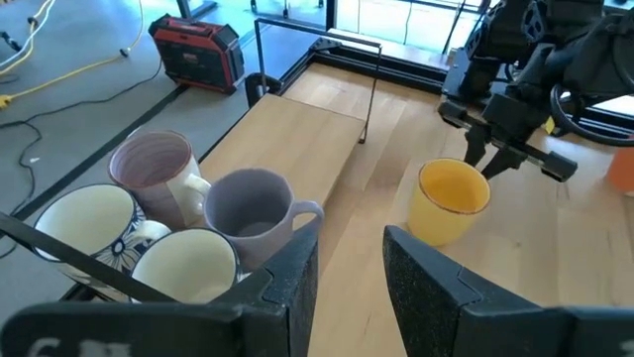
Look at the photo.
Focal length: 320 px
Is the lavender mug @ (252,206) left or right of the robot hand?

left

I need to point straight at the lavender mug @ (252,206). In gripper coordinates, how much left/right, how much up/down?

86 mm left; 92 mm down

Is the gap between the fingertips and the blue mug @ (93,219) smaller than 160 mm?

no

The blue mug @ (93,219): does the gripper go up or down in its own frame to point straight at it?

down

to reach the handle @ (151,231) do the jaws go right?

no

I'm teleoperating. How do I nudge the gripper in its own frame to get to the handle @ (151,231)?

164 mm left; 86 mm down; 160 mm forward

